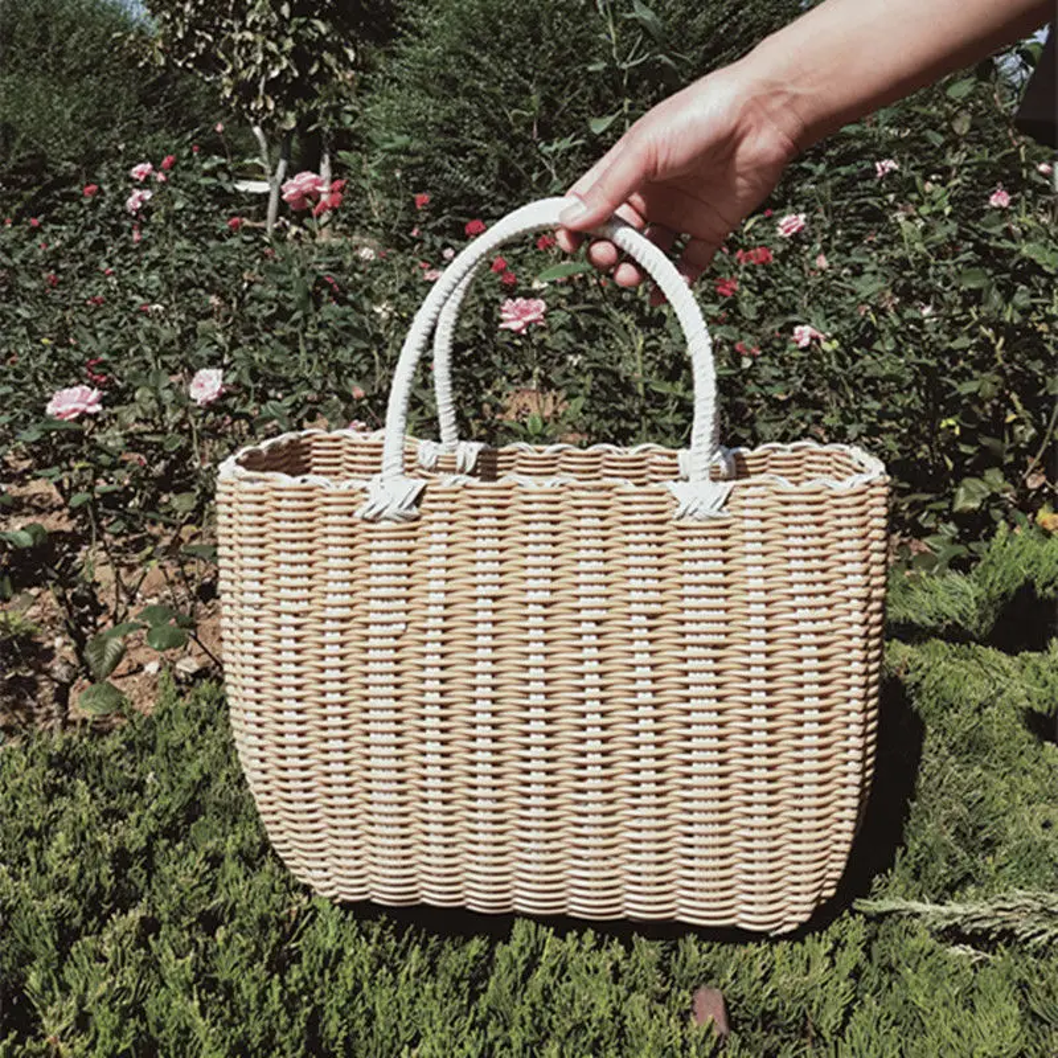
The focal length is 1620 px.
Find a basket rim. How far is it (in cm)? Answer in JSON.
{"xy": [556, 480], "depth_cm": 75.2}
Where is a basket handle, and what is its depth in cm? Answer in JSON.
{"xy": [452, 288], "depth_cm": 81.2}
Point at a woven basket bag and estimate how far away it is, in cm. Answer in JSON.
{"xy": [556, 653], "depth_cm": 75.2}
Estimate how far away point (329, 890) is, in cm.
81.7
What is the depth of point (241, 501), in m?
0.771
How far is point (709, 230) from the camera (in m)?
0.915
